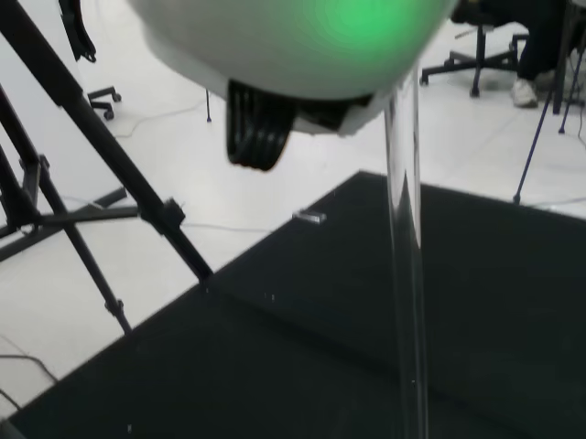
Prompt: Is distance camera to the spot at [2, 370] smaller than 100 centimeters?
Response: no

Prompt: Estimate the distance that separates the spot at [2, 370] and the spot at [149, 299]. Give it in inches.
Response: Measured point to point, the spot at [2, 370] and the spot at [149, 299] are 18.0 inches apart.

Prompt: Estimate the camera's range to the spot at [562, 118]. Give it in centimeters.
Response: The spot at [562, 118] sits 274.3 centimeters from the camera.

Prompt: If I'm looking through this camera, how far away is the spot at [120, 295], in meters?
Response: The distance between the lens and the spot at [120, 295] is 1.860 meters.

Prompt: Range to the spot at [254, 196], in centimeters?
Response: The distance from the camera to the spot at [254, 196] is 240.4 centimeters.

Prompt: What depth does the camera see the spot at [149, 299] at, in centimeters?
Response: From the lens, the spot at [149, 299] is about 182.7 centimeters away.

